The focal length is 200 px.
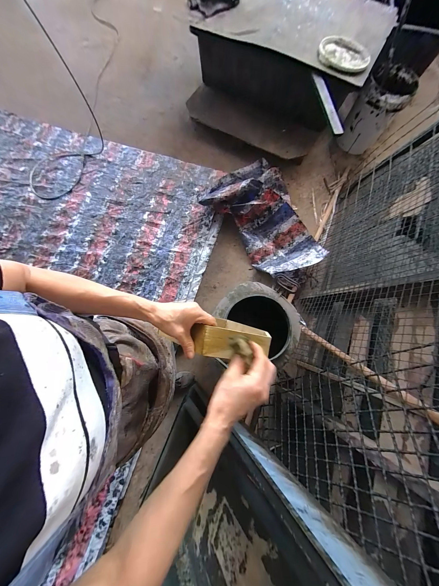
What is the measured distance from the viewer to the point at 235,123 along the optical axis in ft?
4.45

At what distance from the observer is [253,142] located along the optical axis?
52.81 inches

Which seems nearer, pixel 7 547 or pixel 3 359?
pixel 7 547

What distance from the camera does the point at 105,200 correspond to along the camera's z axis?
1359mm

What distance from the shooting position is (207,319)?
0.34m

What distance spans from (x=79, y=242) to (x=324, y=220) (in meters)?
1.58

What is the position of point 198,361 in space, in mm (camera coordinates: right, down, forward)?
(-116, 388, 1144)

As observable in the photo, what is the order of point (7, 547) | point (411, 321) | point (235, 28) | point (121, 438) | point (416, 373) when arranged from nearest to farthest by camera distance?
point (7, 547) < point (121, 438) < point (416, 373) < point (411, 321) < point (235, 28)

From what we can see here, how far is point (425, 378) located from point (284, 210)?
1.02 m

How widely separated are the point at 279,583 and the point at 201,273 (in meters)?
1.18

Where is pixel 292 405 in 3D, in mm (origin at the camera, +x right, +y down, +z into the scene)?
(311, 478, 860)

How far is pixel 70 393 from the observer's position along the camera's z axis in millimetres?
188

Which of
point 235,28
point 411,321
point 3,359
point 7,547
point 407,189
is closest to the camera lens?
point 7,547

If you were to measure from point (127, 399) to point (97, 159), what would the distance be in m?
1.70

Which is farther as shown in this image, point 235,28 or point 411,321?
point 235,28

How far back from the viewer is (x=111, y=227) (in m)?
1.32

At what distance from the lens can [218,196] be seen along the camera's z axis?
1.21 meters

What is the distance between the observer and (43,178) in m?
1.36

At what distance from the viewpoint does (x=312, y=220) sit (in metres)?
1.34

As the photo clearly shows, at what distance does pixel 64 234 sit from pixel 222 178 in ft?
3.58

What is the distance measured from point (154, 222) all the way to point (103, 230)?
1.062ft

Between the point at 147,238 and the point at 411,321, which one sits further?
the point at 147,238

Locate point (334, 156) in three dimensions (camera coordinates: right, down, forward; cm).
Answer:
(79.3, -94.1, 139.8)
